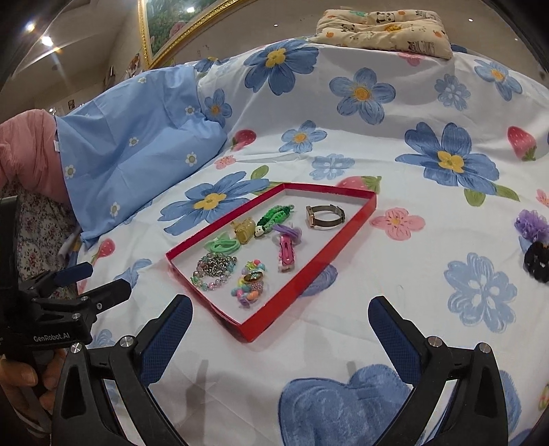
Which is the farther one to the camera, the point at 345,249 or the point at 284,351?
the point at 345,249

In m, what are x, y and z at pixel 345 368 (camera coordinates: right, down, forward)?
(0.049, 0.099, 0.128)

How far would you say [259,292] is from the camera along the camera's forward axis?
21.9 cm

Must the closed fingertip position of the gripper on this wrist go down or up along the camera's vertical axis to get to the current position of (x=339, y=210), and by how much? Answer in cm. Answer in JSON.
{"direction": "up", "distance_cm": 7.6}

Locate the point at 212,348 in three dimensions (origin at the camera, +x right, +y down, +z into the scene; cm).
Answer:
(-5.5, 9.5, 15.4)

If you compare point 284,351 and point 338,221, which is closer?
point 284,351

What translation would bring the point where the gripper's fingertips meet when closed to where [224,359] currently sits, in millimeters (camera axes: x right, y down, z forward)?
(-44, 61, 13)

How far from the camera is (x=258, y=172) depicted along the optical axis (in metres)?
0.551

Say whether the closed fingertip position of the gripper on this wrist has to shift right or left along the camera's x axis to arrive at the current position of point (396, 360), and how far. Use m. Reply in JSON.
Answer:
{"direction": "right", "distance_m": 0.051}

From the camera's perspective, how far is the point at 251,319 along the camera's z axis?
0.536ft

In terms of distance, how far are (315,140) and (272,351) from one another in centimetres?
54.1

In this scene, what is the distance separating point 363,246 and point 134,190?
2.099 feet

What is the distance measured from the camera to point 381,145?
462 mm

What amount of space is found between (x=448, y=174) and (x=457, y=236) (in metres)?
0.219

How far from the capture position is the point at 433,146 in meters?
0.395

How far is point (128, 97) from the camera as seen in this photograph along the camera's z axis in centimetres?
56.1

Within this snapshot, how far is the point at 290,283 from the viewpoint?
18.9 centimetres

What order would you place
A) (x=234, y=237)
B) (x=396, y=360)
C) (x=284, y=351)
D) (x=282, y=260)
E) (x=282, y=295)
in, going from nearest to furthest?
(x=396, y=360) → (x=284, y=351) → (x=282, y=295) → (x=282, y=260) → (x=234, y=237)

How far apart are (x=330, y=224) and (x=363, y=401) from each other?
0.783ft

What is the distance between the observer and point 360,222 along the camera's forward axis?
0.279 metres

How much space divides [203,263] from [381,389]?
262 mm

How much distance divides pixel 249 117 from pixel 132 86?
0.578 metres

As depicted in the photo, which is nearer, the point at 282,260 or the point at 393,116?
the point at 282,260

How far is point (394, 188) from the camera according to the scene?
0.340 m

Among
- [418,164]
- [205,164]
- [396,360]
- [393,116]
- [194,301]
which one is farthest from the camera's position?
[205,164]

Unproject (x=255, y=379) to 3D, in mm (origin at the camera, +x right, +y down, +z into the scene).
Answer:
(-16, 97, 118)

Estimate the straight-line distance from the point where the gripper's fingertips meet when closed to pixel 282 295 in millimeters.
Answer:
59
